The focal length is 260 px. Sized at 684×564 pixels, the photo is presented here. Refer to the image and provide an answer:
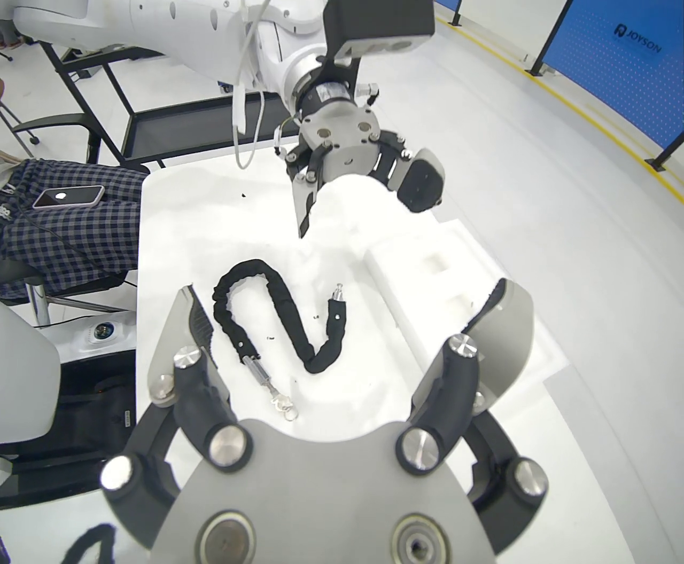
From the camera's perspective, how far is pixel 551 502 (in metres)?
0.310

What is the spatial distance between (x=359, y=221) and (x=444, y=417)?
0.492 meters

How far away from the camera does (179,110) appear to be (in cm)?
112.6

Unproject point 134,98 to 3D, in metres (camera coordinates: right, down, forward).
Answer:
(-1.634, -1.448, 1.953)

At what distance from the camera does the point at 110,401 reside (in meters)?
0.638

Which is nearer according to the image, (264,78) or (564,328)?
(264,78)

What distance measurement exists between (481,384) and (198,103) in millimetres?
1502

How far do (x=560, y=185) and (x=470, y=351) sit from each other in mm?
2275

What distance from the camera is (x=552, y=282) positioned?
1.235 metres

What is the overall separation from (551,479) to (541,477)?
444 millimetres

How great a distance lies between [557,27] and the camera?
7.149 ft

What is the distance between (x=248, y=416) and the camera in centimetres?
35.8

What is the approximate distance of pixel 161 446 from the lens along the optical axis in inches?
2.77

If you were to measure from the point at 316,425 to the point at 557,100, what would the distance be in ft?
11.833

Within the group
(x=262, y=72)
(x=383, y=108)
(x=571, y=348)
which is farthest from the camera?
(x=383, y=108)

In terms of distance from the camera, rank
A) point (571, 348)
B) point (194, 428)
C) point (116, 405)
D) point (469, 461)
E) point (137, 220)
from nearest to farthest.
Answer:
point (194, 428) → point (469, 461) → point (137, 220) → point (116, 405) → point (571, 348)

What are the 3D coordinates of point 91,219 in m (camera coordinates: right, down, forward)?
(-0.555, -0.124, 0.552)

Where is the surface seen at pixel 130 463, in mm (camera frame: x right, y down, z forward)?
(-52, 49, 61)

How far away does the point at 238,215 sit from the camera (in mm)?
531

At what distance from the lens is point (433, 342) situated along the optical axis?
386 mm

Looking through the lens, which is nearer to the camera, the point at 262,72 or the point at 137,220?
the point at 262,72

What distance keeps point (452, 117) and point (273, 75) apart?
2.298 meters

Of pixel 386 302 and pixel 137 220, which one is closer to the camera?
pixel 386 302
